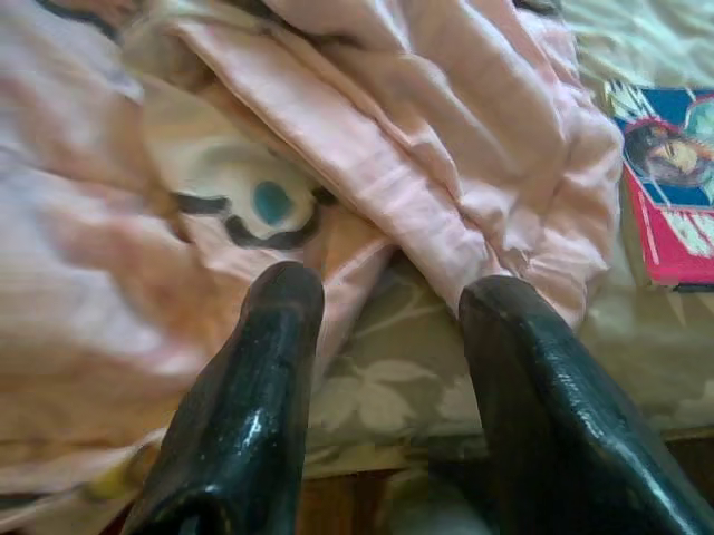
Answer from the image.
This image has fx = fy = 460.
closer to viewer the spot at (34, 88) vs the spot at (30, 484)	The spot at (30, 484)
closer to viewer the spot at (85, 463) vs the spot at (319, 18)	The spot at (85, 463)
the spot at (307, 64) depth value	23.8 cm
the spot at (292, 79) distance to camera	23.0 cm
the spot at (438, 253) camera depth	22.4 cm
distance from the spot at (307, 64) to the spot at (30, 484)	23.6 cm
distance between the spot at (438, 253) and the spot at (319, 18)	13.5 cm
